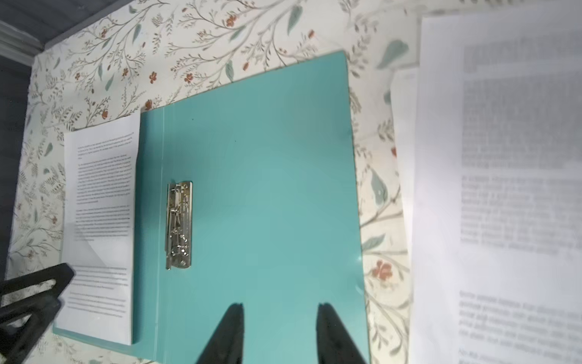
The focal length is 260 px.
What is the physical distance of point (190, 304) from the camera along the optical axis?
11.84 inches

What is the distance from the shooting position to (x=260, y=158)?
11.11 inches

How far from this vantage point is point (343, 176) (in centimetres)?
24.4

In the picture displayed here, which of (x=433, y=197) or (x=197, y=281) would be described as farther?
(x=197, y=281)

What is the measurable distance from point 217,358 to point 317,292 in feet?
0.620

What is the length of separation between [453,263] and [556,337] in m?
0.067

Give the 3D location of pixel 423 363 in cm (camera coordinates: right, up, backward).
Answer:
(10.2, -13.1, -20.7)

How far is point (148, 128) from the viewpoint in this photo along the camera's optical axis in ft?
1.183

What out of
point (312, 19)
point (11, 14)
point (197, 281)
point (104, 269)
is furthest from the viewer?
point (11, 14)

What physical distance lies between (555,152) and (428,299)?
134 millimetres

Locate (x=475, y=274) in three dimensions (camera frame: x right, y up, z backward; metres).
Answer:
(0.137, -0.064, -0.199)

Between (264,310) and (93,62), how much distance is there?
19.42 inches

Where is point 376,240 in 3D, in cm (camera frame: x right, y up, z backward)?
(7.4, -4.7, -22.8)

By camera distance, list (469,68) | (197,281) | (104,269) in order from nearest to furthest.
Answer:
(469,68) < (197,281) < (104,269)

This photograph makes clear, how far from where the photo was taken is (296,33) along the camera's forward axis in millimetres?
280

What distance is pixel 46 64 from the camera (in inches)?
20.06

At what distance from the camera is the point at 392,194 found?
8.91 inches

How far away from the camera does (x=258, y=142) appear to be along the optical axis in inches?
11.22

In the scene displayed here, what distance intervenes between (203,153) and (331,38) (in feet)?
0.635

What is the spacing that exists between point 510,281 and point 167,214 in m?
0.346

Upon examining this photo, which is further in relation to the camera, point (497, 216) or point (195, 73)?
point (195, 73)

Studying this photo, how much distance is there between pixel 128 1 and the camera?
42.3cm

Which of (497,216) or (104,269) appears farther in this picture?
(104,269)
